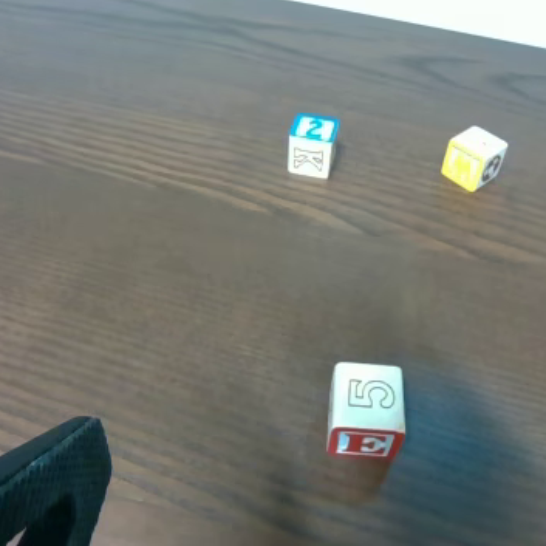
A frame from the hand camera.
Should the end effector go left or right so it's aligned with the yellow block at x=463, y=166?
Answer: Right, that's it.
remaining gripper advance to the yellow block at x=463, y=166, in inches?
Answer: 10.8 in from the fingertips.
